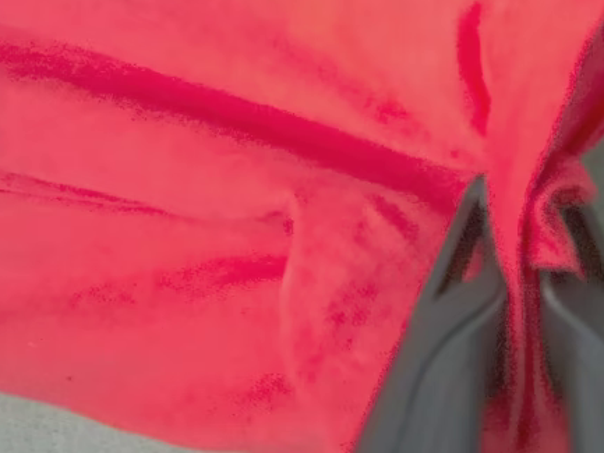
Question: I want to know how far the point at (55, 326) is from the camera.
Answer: That's 0.216 m.

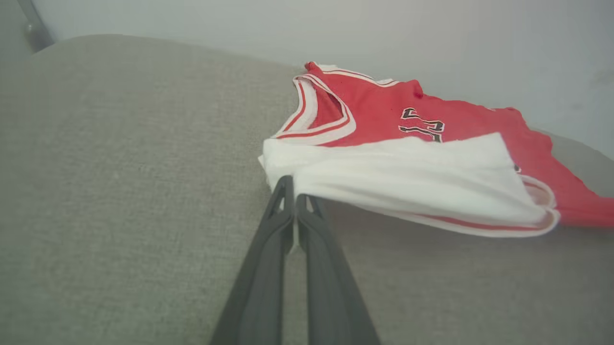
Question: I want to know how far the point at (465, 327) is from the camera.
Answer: That's 0.158 m.

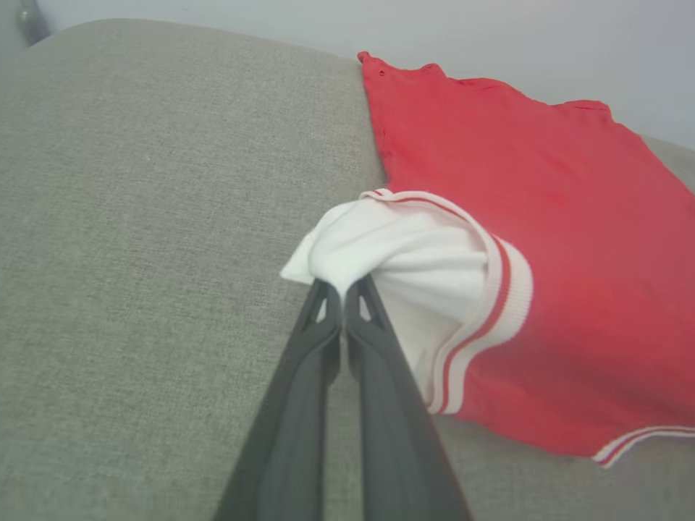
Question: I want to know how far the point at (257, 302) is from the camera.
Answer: That's 0.195 m.

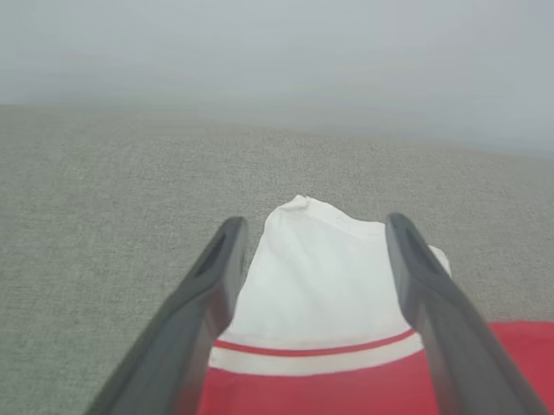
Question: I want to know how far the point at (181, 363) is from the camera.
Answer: That's 0.067 m.

